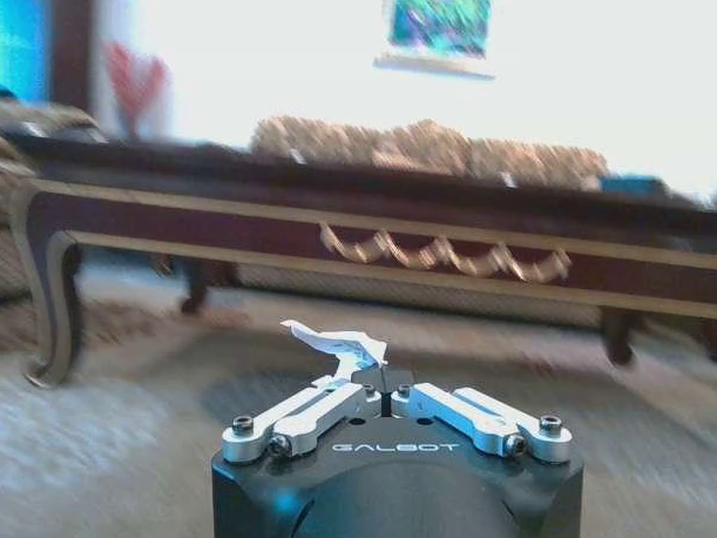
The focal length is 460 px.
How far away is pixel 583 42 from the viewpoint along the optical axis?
279.4 cm

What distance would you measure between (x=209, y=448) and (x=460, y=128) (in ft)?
8.484

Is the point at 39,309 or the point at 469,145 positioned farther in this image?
the point at 469,145

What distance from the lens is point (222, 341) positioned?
1.367 meters

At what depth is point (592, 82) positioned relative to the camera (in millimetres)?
2814

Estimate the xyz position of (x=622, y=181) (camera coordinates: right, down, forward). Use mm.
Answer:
(676, -224, 1172)

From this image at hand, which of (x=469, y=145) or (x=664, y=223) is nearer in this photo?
(x=664, y=223)

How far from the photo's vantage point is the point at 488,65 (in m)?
2.839

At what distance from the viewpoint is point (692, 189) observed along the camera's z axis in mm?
2739

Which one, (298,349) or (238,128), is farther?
(238,128)

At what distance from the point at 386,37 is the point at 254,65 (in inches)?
33.67

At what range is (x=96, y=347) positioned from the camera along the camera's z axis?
1.197 meters

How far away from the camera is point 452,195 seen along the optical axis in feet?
2.741

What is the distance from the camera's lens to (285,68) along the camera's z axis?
2.911 metres

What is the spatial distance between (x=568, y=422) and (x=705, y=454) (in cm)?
27.2

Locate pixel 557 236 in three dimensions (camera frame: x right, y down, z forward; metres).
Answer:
(0.366, -0.059, 0.844)

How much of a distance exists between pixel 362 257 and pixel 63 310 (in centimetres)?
61.3

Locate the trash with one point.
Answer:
(336, 337)
